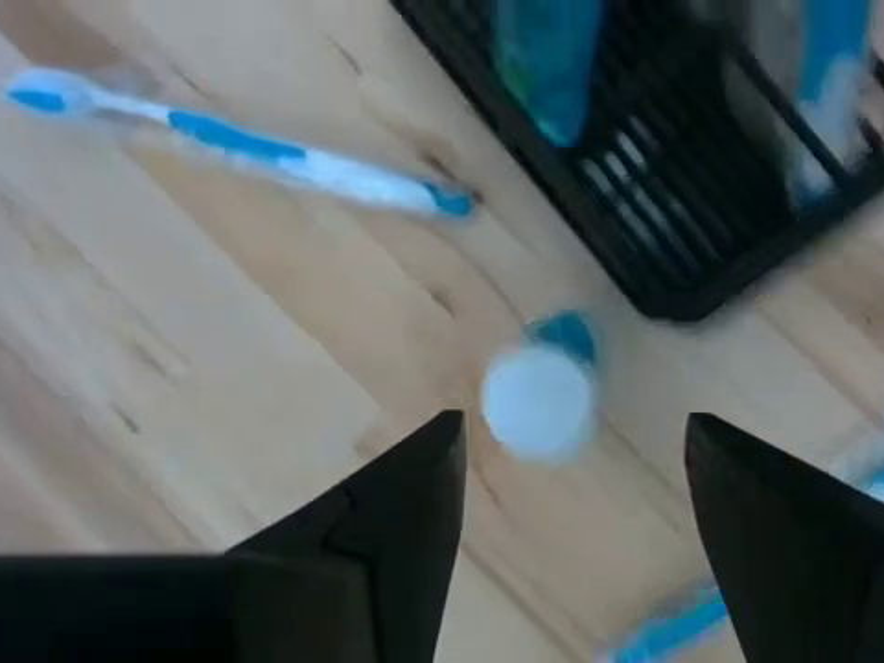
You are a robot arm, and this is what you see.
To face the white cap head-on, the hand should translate 0.7 cm left and 0.5 cm up.
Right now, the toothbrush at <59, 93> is 23.6 cm from the gripper tips.
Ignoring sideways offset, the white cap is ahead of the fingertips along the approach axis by 1.1 cm.
